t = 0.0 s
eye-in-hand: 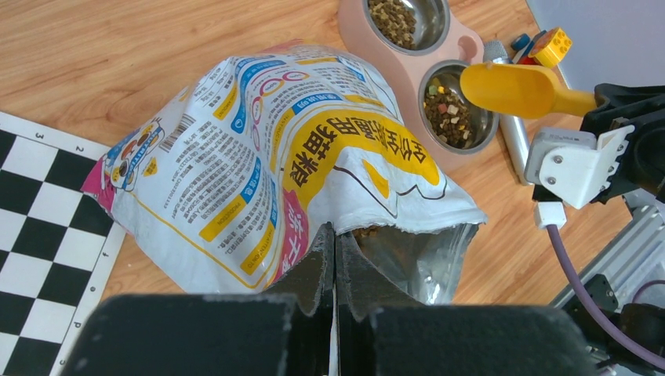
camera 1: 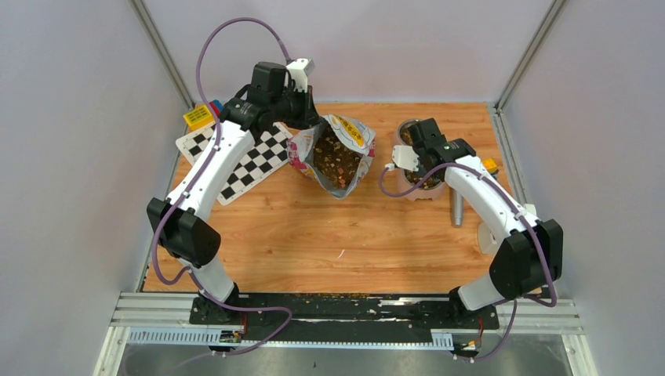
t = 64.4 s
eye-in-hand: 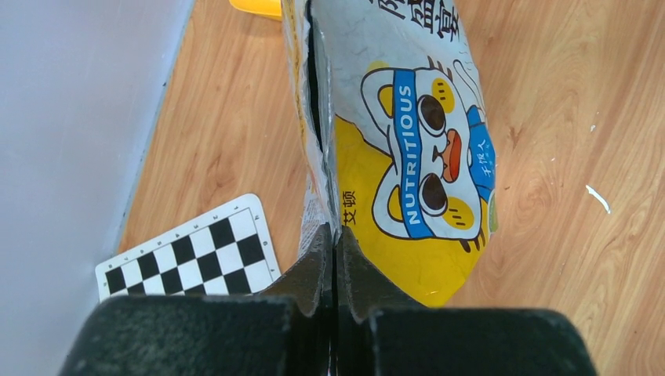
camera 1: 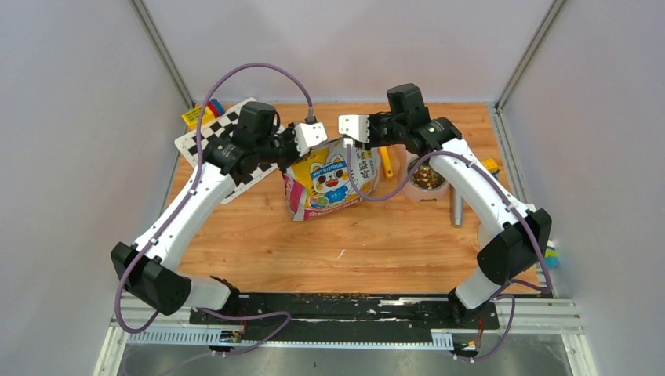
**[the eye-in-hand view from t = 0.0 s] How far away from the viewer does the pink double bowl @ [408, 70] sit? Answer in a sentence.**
The estimated depth of the pink double bowl @ [408, 70] from the camera is 44.6 centimeters.

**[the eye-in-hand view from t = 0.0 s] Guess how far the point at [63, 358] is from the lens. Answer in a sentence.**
The distance between the lens and the point at [63, 358] is 33.8 centimeters.

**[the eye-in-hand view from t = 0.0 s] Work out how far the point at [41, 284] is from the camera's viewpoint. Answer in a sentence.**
Seen from the camera, the point at [41, 284] lies at a depth of 33.8 centimeters.

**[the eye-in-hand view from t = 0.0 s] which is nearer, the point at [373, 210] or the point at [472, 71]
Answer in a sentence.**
Comparing the point at [373, 210] with the point at [472, 71], the nearer to the camera is the point at [373, 210].

